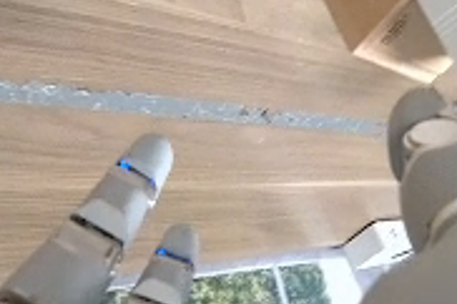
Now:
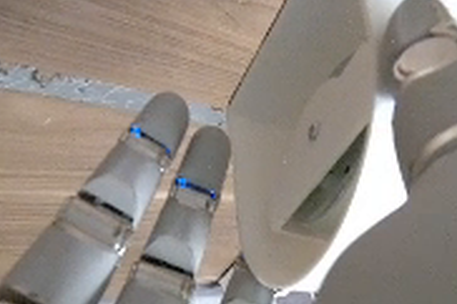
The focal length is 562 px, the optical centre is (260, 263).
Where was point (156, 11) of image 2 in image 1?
[358, 64]
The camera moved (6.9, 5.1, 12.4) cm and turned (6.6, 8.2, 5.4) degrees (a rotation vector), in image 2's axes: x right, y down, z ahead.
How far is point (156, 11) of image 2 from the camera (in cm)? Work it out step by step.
Match in image 1: (358, 64)
Lens distortion: small, but non-square pixels can throw off triangulation
Estimated depth: about 37.3 cm
